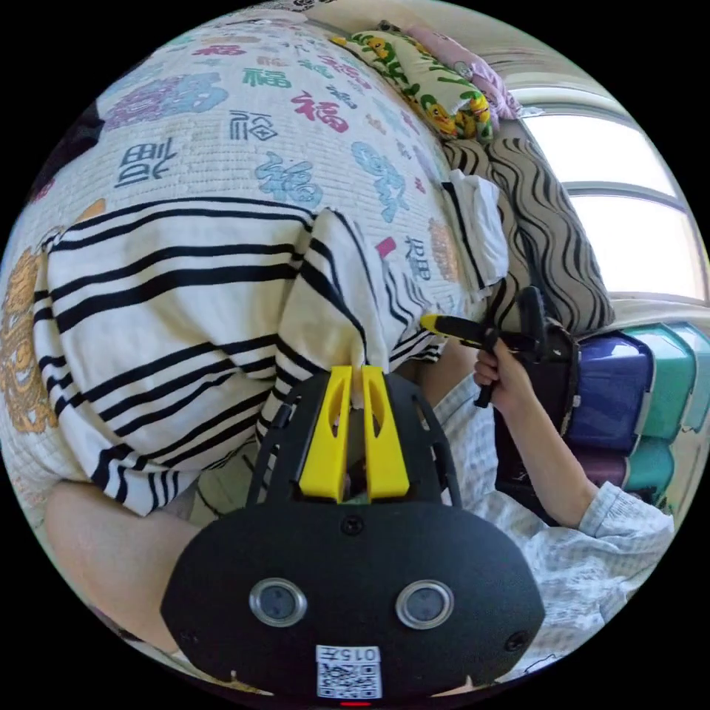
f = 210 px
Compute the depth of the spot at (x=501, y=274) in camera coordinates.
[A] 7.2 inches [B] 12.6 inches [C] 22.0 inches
C
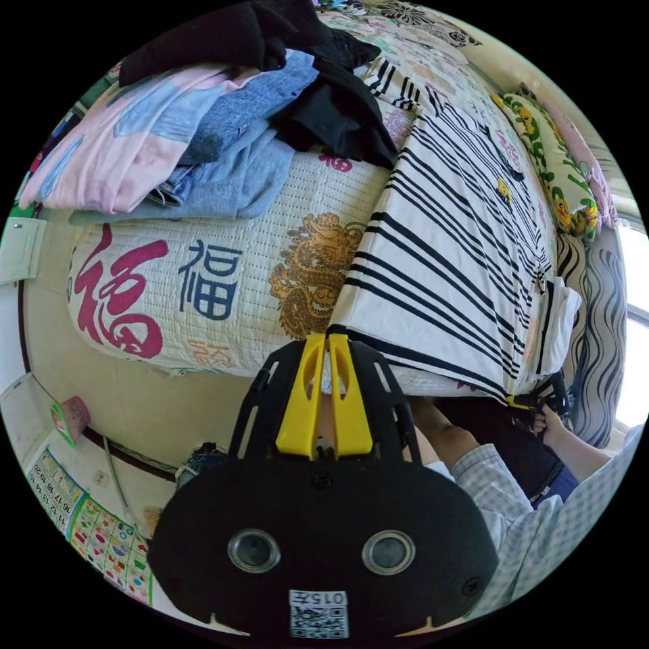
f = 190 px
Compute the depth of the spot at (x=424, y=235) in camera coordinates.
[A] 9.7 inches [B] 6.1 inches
A
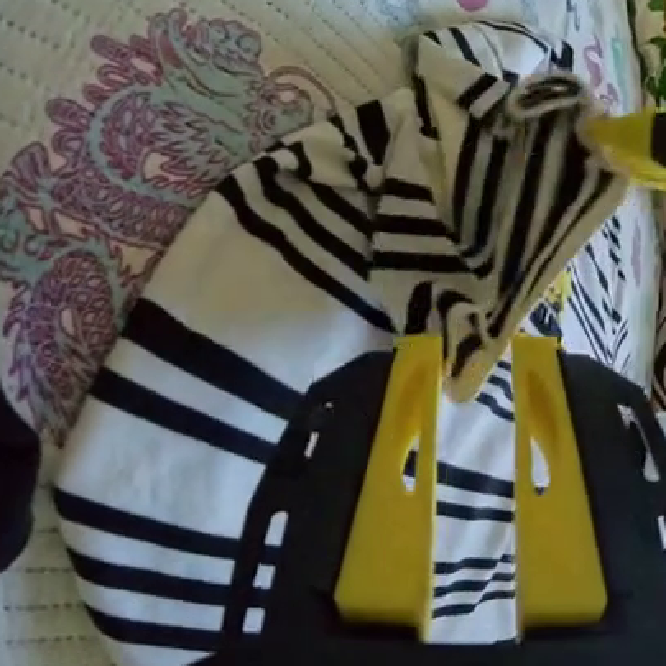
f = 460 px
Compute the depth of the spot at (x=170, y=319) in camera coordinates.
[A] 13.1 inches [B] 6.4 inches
B
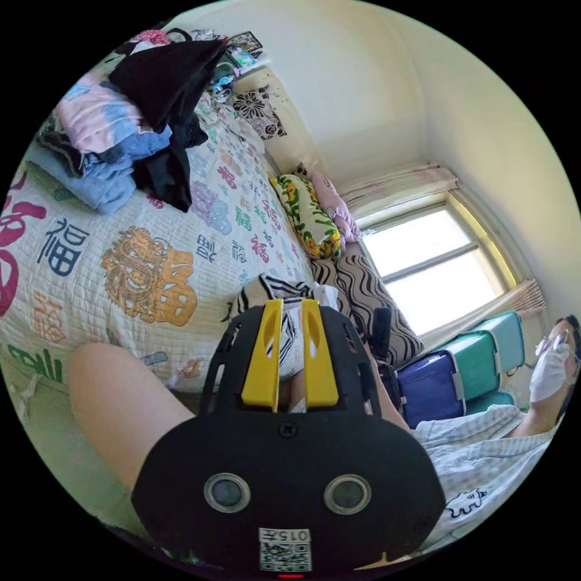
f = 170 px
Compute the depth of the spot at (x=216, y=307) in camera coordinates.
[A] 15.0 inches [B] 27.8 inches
A
